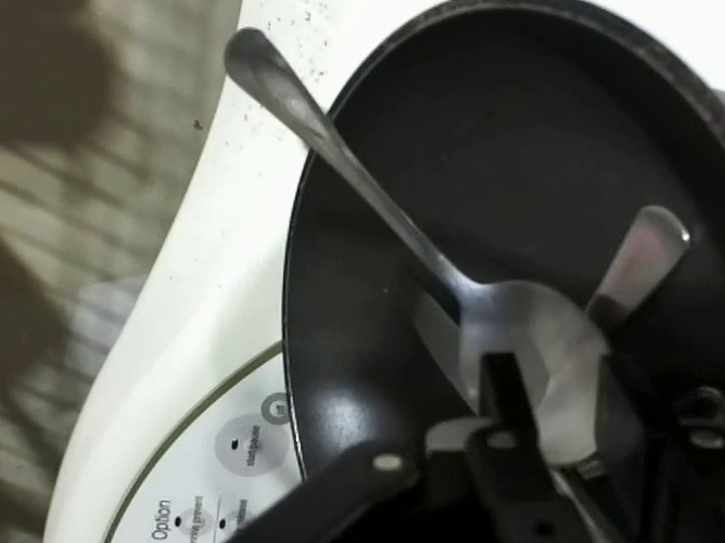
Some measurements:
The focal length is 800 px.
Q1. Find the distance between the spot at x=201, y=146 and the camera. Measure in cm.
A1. 70.1 centimeters

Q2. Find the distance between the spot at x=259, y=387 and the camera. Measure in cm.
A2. 40.3 centimeters

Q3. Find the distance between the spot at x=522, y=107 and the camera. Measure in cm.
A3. 21.5 centimeters

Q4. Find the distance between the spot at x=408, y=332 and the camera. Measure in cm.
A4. 27.2 centimeters

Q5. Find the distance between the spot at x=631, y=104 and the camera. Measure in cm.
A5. 18.0 centimeters

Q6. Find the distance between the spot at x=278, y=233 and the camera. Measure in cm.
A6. 39.4 centimeters

